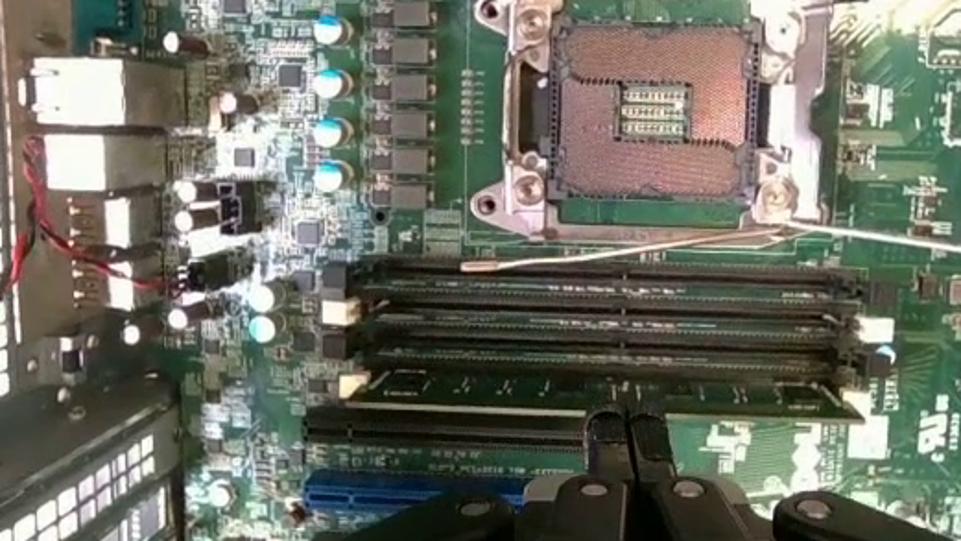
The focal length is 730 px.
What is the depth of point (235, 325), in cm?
21.9
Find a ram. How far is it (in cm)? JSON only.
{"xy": [722, 394], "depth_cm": 20.2}
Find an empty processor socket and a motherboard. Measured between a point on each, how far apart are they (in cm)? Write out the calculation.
Empty processor socket: pixel (648, 104), depth: about 20.7 cm
Motherboard: pixel (941, 130), depth: about 20.5 cm
Gap across the image: about 8.3 cm
Depth gap = 20.7 - 20.5 = 0.2 cm
Straight-line distance = sqrt(gap across the image^2 + depth gap^2) = sqrt(8.3^2 + 0.2^2) = 8.3 cm
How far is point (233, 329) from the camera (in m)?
0.220
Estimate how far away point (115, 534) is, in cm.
19.7
